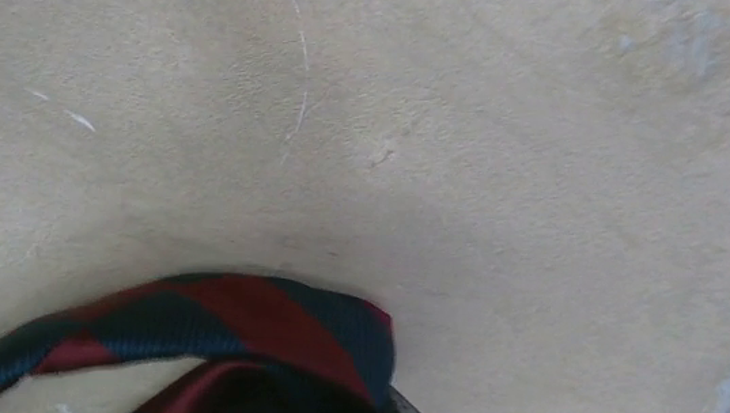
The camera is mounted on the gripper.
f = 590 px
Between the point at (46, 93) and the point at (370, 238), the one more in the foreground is the point at (46, 93).
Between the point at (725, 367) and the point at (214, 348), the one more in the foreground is the point at (214, 348).
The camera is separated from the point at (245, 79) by 12.7 cm.
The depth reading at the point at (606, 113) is 14.5 cm.
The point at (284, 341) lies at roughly 13.3 cm from the camera.
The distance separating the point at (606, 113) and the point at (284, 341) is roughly 9.3 cm.
